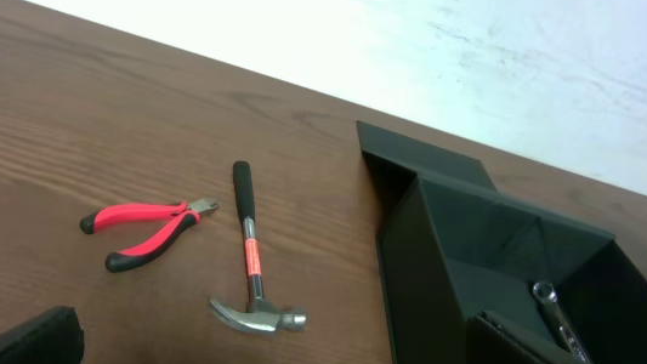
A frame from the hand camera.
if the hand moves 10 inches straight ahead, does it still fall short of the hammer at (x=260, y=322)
No.

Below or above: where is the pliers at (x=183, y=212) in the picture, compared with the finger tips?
Above.

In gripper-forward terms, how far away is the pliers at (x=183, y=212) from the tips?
8.1 inches.

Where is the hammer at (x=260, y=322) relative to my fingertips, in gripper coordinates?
Left 0.4 inches, then down 4.8 inches, then forward 5.0 inches.

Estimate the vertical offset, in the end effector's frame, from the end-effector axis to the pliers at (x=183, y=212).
Down 3.2 inches.

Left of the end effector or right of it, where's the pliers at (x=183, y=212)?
Left.

